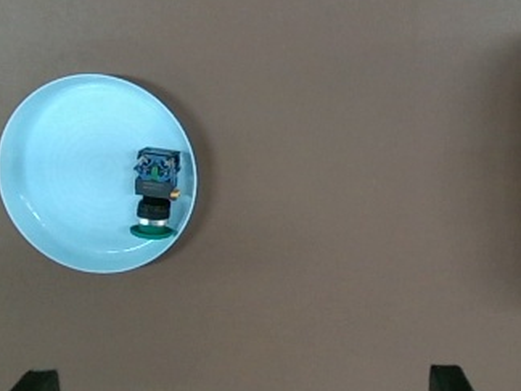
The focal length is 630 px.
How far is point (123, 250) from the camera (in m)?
0.583
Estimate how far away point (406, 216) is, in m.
0.568
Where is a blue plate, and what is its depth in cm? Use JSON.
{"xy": [74, 137], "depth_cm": 57.4}
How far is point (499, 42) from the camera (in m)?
0.537
